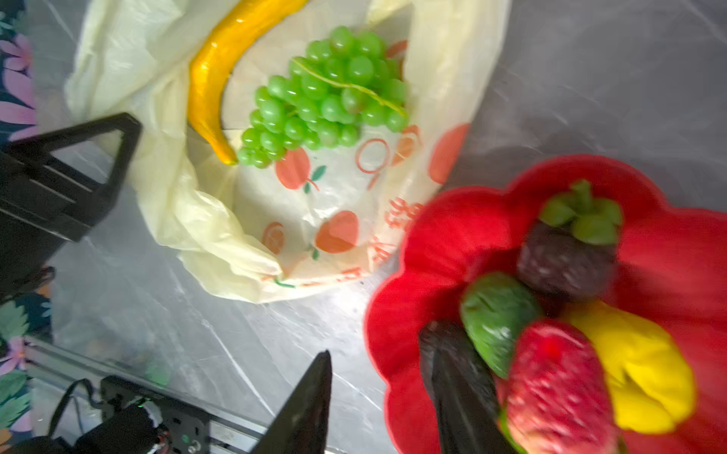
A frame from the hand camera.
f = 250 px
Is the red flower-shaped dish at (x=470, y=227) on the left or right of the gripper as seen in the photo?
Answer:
right
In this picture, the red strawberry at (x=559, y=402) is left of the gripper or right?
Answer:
right
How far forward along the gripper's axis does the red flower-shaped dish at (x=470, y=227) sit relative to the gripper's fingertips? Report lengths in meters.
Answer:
0.113 m
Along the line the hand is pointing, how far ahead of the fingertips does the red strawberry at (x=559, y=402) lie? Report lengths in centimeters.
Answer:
1.3 cm
